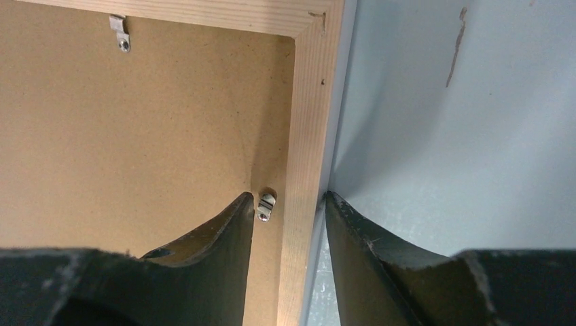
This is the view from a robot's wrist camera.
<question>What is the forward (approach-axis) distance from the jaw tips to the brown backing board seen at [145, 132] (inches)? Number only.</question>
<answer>1.5</answer>
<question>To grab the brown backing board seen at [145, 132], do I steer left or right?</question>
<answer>left</answer>
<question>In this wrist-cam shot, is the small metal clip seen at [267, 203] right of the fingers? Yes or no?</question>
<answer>no</answer>
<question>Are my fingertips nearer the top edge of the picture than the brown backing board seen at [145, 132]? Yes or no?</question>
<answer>no</answer>
